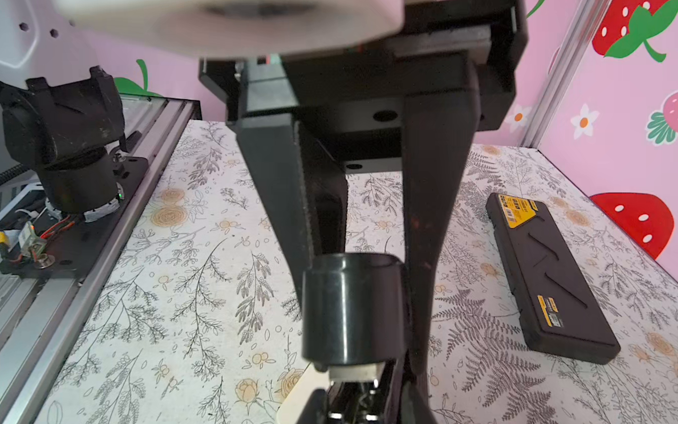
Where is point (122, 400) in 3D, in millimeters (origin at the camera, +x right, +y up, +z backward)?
(-161, -133, -269)

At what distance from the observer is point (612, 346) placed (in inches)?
12.54

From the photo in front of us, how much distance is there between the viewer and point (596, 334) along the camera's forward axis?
0.327 metres

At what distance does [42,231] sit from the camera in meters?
0.369

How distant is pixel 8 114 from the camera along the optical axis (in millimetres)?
311

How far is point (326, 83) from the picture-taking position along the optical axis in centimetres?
9.8

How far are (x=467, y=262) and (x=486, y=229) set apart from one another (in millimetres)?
88

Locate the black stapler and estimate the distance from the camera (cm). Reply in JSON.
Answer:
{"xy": [353, 319], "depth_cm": 8.1}

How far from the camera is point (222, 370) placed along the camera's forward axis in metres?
0.293

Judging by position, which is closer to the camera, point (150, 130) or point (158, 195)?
point (158, 195)

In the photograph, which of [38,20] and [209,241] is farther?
[209,241]

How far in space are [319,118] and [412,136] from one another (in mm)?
30

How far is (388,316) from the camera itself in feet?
0.276

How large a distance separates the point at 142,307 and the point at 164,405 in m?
0.096

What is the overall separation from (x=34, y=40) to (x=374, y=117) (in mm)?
330

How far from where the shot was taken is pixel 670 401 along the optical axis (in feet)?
1.010

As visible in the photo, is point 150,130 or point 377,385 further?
point 150,130

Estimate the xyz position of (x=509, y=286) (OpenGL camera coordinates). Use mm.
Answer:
(210, -86, -401)
